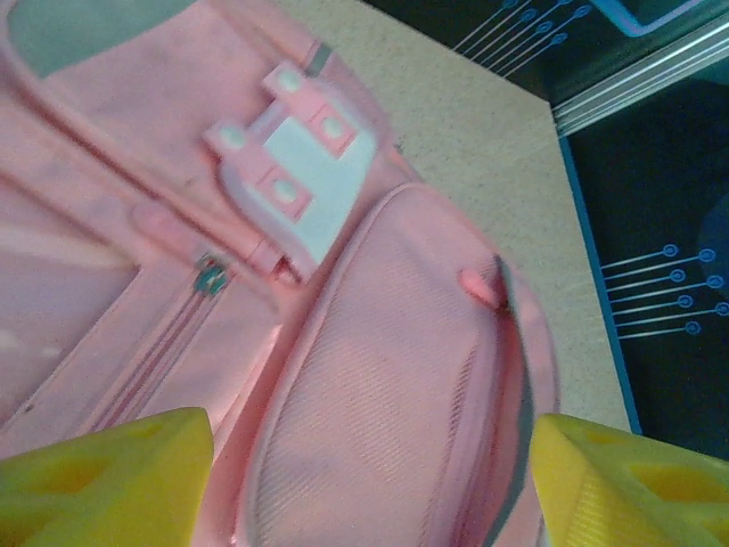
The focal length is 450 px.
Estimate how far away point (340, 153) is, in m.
0.238
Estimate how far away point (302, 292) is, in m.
0.210
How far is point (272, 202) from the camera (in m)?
0.205
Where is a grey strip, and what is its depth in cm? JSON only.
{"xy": [704, 46], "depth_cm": 58.2}
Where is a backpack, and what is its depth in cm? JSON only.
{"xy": [226, 245], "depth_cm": 19.0}
